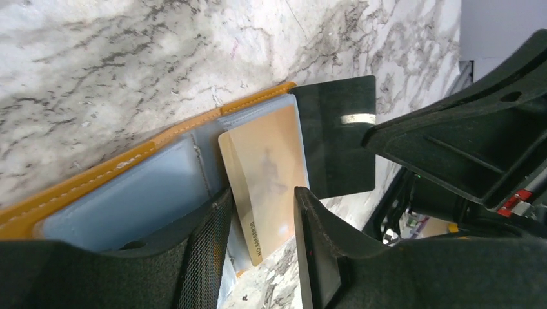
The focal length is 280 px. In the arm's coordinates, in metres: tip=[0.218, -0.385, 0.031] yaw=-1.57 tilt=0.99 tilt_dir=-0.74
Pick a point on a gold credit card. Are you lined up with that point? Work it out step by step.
Gold credit card: at (260, 145)
Going straight down, the gripper lands at: (253, 189)
Error right in the picture ≈ 0.004 m
Error up in the picture ≈ 0.025 m
Picture right, in the arm's axes = (cos(yaw), sin(yaw)) = (cos(-1.57), sin(-1.57)) = (0.001, -1.000)
Picture up, in the arm's axes = (-sin(yaw), cos(yaw)) = (1.000, 0.001)
Move = error right × picture right + error up × picture up = 0.004 × (0.001, -1.000) + 0.025 × (1.000, 0.001) = (0.025, -0.004) m
Target = tip + move = (0.218, -0.385) + (0.025, -0.004) = (0.243, -0.389) m
Distance to move = √(0.025² + (-0.004)²) = 0.025 m
Lined up (within 0.02 m)? 0.025 ≥ 0.02, so no
